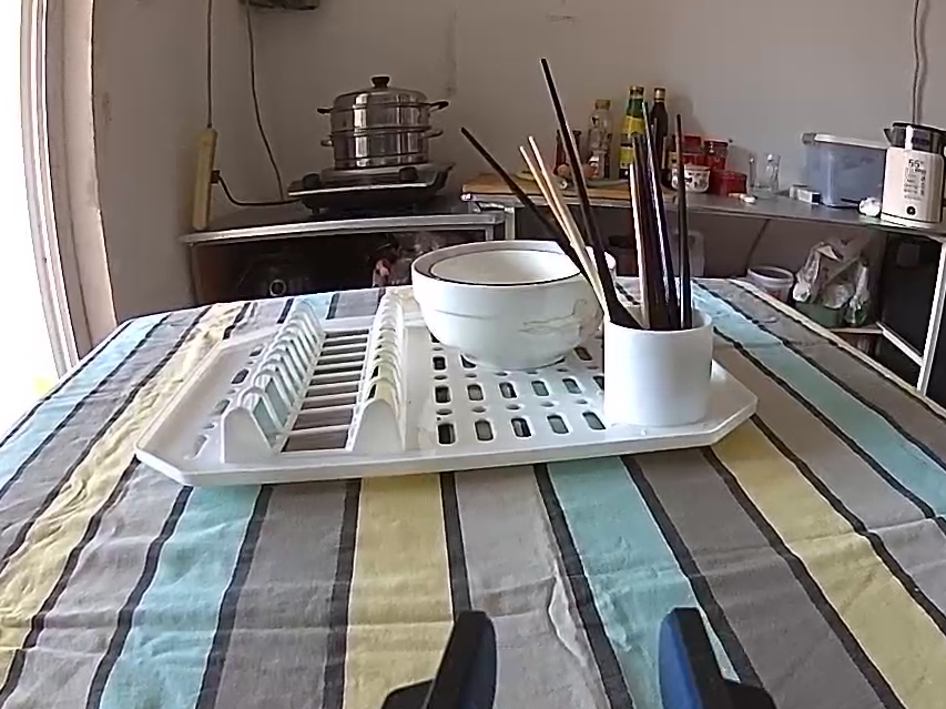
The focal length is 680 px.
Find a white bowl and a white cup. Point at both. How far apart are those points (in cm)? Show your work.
White bowl: at (512, 303), depth ≈ 44.7 cm
White cup: at (660, 374), depth ≈ 39.7 cm
Difference across the image ≈ 10.6 cm
Depth difference = 44.7 - 39.7 = 5.0 cm
Distance = √(difference across the image² + depth difference²) = √(10.6² + 5.0²) = 11.7 cm
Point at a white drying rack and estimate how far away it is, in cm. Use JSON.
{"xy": [308, 398], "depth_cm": 45.1}
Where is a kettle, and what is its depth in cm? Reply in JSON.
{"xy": [913, 199], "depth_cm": 131.5}
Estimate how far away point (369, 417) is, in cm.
36.9
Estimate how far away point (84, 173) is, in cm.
96.4
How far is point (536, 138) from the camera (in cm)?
168.0
